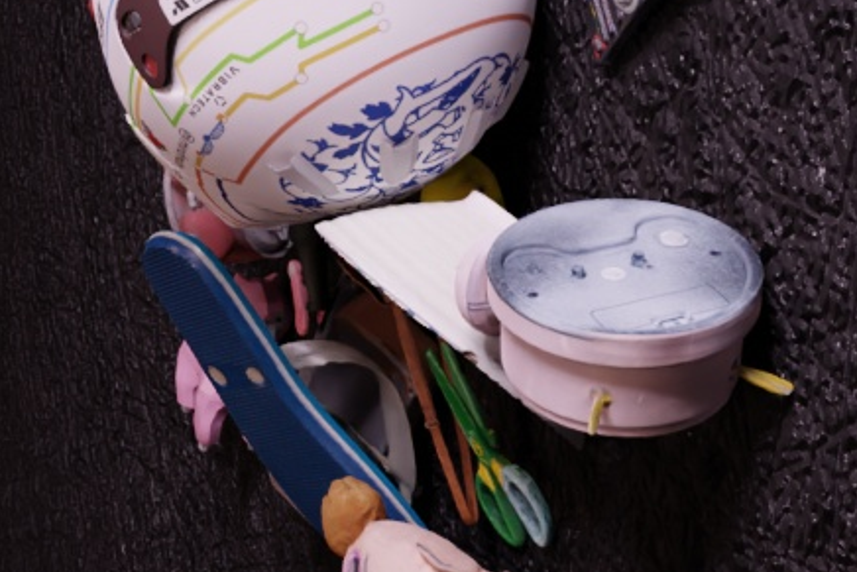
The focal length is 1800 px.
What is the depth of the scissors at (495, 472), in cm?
99.2
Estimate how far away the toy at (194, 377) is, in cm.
143.1
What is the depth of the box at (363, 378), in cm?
120.8
